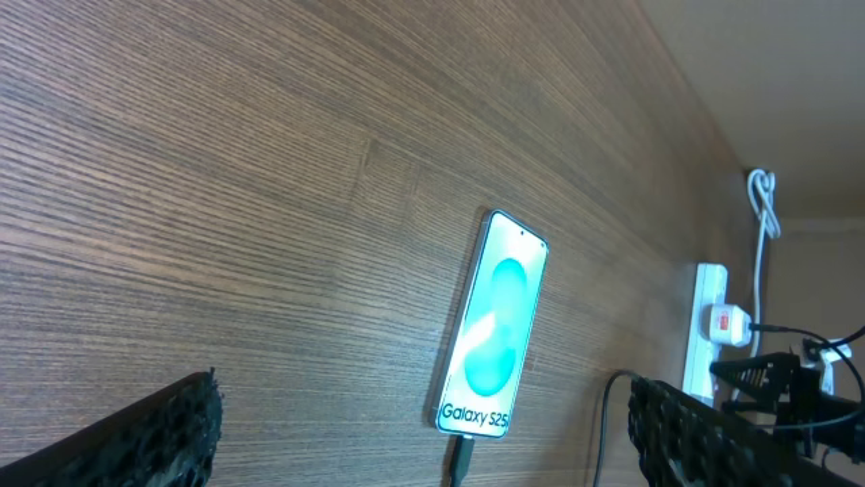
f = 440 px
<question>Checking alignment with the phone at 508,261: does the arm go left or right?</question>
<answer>Right.</answer>
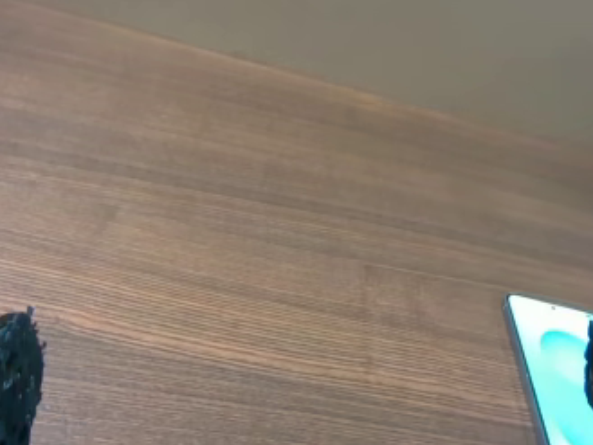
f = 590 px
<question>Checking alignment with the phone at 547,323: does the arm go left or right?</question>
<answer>Right.</answer>
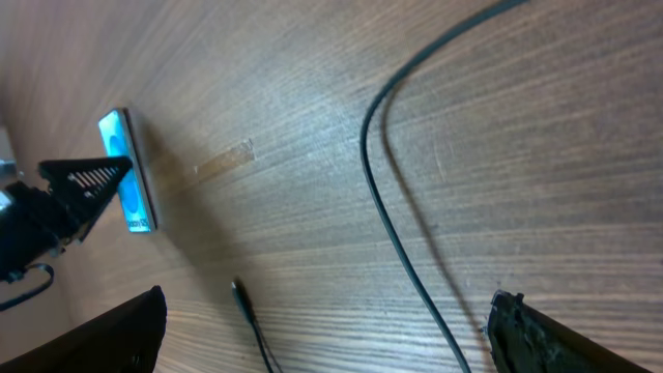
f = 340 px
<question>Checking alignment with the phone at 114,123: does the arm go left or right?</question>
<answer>Left.</answer>
